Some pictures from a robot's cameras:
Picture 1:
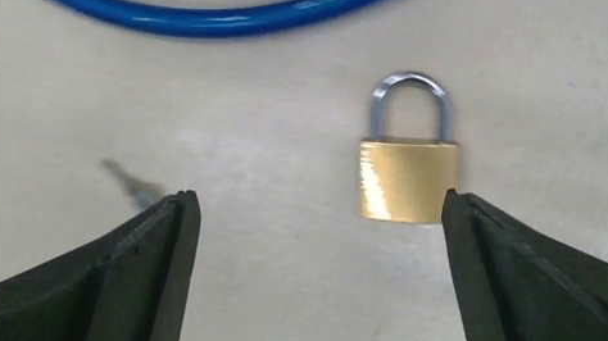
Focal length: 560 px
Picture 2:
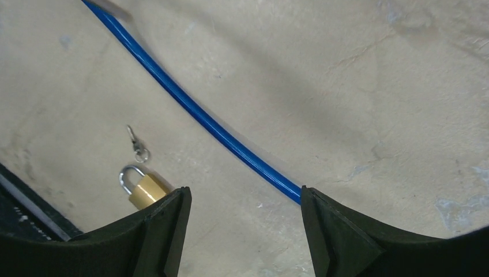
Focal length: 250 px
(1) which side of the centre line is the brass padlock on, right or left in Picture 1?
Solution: right
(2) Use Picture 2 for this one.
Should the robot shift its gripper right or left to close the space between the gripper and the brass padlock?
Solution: left
